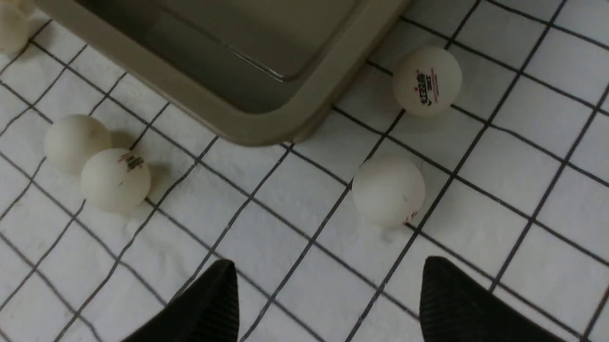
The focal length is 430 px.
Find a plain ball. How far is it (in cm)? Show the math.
Location: (389, 190)
Edge pixels: (366, 160), (410, 220)
Apparent size = sqrt((410 - 366)^2 + (220 - 160)^2) = 74 px
True size: about 4.3 cm
Distance from the camera = focal length * true size / apparent size = 430 * 4.3 / 74 = 25.0 cm
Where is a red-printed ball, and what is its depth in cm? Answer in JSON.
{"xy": [427, 80], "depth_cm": 25.2}
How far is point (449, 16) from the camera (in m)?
0.31
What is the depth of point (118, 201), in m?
0.28
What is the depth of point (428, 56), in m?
0.26
